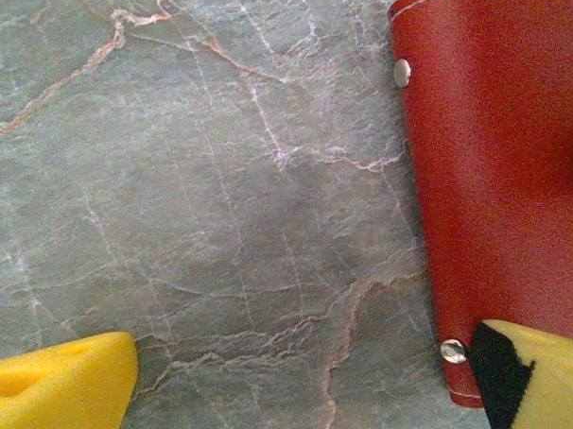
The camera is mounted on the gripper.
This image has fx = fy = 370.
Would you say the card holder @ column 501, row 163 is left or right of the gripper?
Right
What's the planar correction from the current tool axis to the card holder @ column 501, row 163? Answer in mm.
46 millimeters to the right, then 43 millimeters up
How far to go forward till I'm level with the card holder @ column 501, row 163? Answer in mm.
About 13 millimeters
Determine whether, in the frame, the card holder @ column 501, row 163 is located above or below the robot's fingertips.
Above
